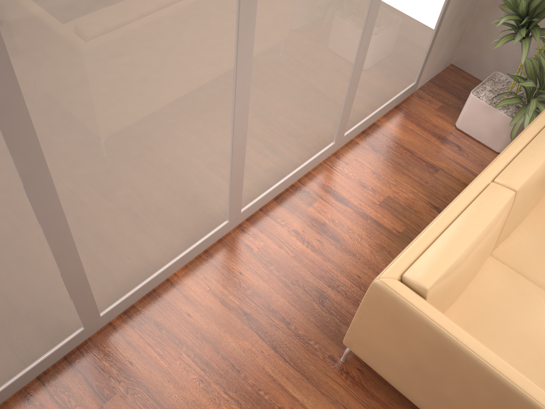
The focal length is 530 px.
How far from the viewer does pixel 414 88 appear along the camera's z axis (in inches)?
168

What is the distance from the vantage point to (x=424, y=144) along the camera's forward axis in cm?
396

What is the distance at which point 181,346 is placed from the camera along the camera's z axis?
108 inches

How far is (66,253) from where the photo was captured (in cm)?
218

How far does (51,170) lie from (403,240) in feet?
7.27

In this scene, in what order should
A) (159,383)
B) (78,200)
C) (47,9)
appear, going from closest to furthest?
(47,9), (78,200), (159,383)

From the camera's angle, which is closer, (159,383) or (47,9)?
(47,9)

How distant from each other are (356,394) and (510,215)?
1204mm

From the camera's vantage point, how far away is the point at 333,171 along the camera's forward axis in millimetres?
3688

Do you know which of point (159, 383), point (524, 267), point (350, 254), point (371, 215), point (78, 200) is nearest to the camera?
point (78, 200)

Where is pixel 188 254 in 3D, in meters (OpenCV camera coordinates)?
(-0.48, 0.28, 3.00)

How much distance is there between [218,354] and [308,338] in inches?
19.7

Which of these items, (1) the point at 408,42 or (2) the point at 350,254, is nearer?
(2) the point at 350,254

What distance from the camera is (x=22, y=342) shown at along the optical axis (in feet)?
7.56

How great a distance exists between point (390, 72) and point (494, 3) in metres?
1.17

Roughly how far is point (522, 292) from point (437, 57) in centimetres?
228

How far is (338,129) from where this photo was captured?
3600 mm

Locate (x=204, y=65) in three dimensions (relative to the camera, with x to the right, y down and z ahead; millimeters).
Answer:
(-273, -556, 2180)

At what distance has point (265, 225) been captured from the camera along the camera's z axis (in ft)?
10.9

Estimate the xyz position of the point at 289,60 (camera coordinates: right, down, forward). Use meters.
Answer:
(0.08, -0.70, 2.64)

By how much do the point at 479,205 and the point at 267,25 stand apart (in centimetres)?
126

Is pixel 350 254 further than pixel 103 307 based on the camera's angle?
Yes

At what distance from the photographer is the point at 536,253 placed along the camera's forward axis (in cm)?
285
